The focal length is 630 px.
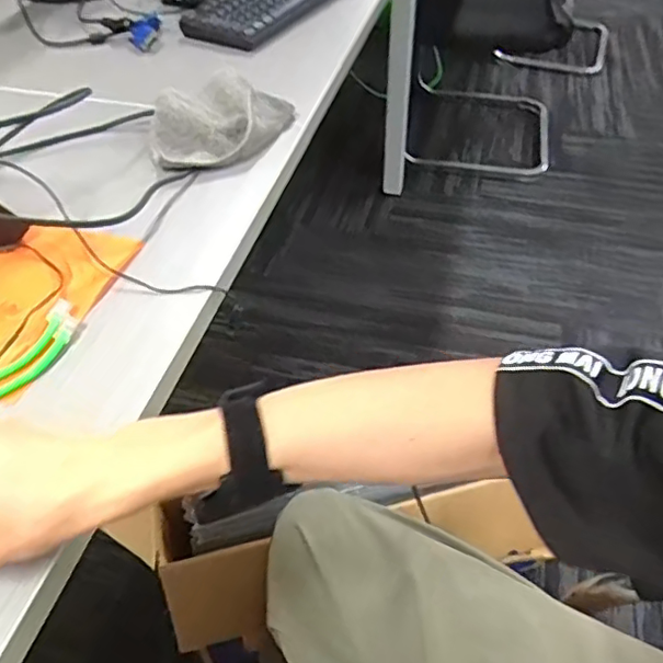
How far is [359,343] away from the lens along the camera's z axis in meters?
1.525

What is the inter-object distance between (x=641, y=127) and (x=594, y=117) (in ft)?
0.595

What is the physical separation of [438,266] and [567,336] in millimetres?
378

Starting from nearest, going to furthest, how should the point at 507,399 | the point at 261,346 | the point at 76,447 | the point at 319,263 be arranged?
1. the point at 507,399
2. the point at 76,447
3. the point at 261,346
4. the point at 319,263

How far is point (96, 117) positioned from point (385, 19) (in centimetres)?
99.0

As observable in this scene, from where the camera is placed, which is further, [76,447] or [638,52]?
[638,52]

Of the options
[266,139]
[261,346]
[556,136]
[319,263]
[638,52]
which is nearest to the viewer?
[266,139]

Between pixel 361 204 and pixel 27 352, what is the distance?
1.432 meters

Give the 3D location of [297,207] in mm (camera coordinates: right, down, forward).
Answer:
(-91, -336, 1719)

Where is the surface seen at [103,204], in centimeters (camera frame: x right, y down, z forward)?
(-22.6, -12.6, 64.0)

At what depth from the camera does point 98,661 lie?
1.015 meters

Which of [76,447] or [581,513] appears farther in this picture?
[76,447]

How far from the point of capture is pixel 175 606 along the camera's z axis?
773mm

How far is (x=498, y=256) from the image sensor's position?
67.03 inches

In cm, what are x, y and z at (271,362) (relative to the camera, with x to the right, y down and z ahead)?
(-13.9, 7.2, 147.0)

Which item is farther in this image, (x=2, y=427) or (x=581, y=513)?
(x=2, y=427)

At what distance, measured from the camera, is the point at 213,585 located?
77.7cm

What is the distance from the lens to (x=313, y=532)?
0.601 m

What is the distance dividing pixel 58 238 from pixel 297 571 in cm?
38.0

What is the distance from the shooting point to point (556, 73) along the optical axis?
223.4 cm

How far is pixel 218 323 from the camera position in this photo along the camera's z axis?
1.488m

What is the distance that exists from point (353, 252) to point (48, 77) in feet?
3.189

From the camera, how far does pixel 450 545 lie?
2.015ft
